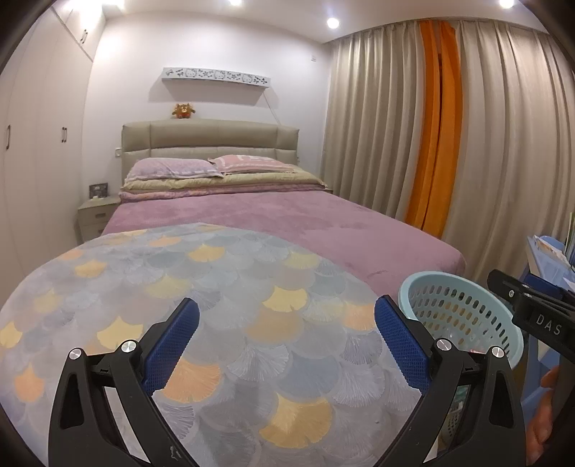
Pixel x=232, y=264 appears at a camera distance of thirty-one centimetres.
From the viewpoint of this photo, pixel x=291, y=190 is one hundred eighty-five centimetres away.
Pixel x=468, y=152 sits one hundred twenty-three centimetres from the camera.
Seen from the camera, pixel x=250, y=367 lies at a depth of seventeen centimetres.
